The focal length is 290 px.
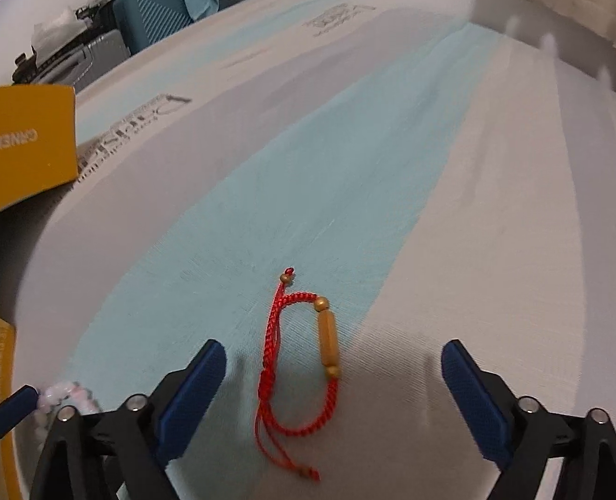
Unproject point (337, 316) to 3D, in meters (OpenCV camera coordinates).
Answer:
(0.015, 0.035, 0.148)

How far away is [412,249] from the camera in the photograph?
17.0 cm

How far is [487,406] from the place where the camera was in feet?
0.210

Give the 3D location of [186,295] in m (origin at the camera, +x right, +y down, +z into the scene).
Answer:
(-0.073, 0.026, 0.160)

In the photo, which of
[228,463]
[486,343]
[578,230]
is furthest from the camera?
[578,230]

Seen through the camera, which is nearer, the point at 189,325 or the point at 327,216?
the point at 189,325

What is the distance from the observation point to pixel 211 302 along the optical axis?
157 mm

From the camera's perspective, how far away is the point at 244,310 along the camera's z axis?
153 mm

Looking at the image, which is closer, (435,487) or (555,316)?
(435,487)

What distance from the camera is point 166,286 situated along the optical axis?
0.165 meters

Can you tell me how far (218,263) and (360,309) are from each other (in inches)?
3.52

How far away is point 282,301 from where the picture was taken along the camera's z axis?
0.152 meters

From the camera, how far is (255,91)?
32.1cm

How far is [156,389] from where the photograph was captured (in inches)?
2.99

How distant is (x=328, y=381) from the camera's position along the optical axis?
0.127 meters

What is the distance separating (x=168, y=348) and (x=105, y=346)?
5.2cm

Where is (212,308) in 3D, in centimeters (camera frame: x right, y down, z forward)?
(-5.5, 3.2, 15.4)

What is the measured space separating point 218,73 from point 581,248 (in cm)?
52.1

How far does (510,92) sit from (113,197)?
537 millimetres

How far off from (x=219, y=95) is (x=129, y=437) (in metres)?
0.376

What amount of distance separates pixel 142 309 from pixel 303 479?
133mm

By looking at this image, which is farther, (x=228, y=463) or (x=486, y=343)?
(x=486, y=343)

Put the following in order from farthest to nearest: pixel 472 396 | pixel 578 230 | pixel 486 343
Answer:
pixel 578 230 → pixel 486 343 → pixel 472 396
